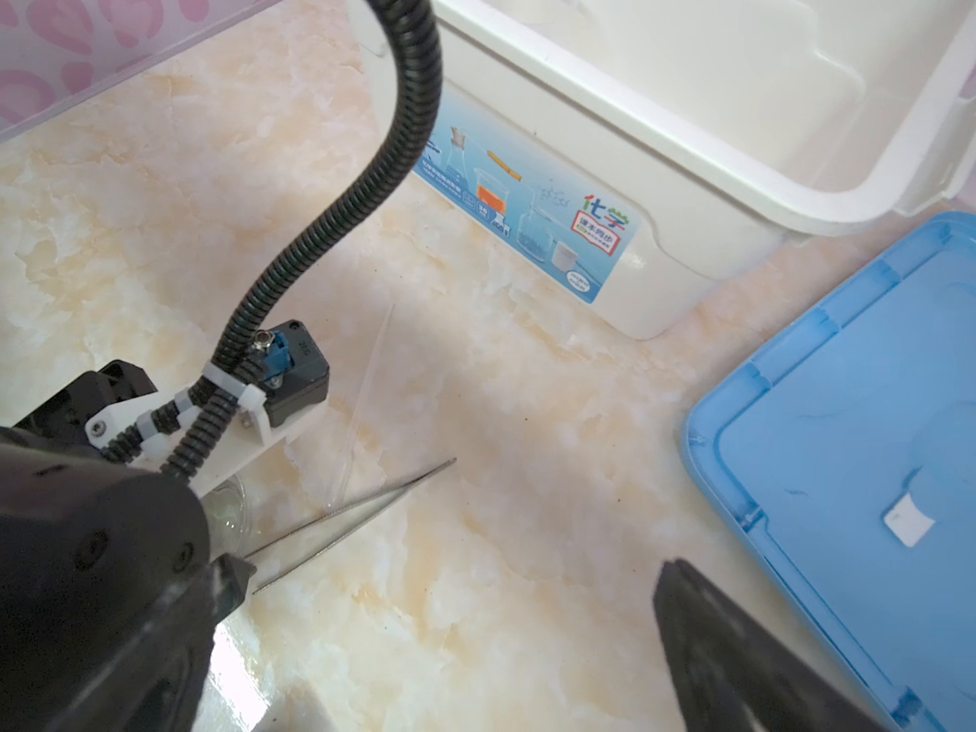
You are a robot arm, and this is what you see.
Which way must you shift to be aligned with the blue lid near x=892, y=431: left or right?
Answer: Right.
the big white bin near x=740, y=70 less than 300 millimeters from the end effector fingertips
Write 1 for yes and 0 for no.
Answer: 0
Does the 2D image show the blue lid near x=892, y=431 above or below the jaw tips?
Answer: Above.
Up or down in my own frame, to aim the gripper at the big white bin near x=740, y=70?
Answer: Up.
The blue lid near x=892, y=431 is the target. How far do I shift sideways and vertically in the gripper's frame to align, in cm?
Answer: Right by 30.8 centimeters, then down by 10.3 centimeters.
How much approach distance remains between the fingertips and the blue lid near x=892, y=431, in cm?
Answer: ~17.5 centimeters.
